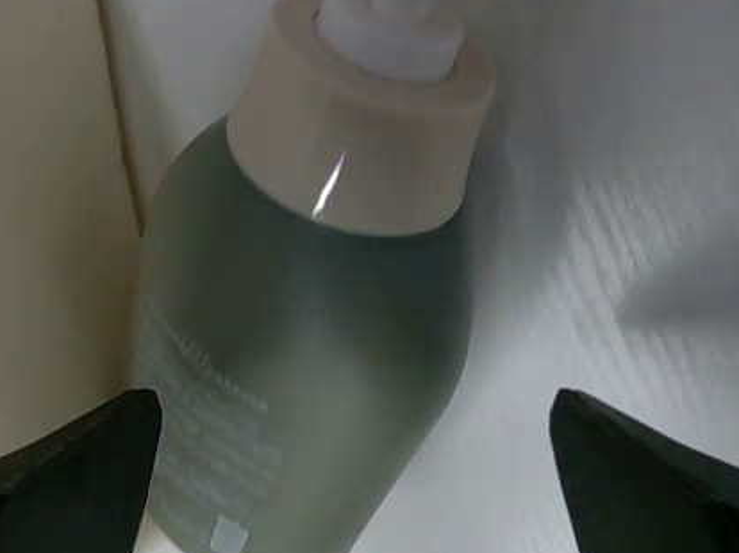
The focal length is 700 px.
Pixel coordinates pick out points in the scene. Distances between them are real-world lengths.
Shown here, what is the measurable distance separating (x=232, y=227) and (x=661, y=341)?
9.2cm

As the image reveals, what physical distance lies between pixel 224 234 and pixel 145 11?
85 mm

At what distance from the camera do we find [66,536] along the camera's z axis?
0.104 metres

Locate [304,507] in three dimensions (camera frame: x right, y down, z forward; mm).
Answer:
(-16, 56, 165)

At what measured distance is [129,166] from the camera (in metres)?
0.215

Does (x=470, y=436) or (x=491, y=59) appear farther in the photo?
(x=470, y=436)

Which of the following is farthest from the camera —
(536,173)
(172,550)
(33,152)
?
(172,550)

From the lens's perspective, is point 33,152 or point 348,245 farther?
point 33,152

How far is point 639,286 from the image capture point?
14.4 centimetres

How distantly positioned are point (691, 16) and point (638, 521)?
81mm

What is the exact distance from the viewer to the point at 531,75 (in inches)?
5.37

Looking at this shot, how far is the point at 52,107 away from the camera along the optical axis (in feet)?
0.578

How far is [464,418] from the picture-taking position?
0.192 m

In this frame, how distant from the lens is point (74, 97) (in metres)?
0.181

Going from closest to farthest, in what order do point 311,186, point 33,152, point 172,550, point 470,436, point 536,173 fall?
1. point 311,186
2. point 536,173
3. point 33,152
4. point 470,436
5. point 172,550

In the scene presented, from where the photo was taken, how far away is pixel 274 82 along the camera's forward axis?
11.8 cm

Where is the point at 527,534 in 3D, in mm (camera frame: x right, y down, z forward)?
(46, 75, 200)

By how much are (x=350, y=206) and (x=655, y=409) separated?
87mm

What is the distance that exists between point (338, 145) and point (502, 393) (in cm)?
9.2

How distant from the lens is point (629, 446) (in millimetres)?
107

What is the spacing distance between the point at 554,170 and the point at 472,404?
72 mm

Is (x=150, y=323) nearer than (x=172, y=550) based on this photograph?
Yes

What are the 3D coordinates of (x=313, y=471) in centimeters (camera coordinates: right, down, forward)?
(-1.3, 4.4, 15.5)
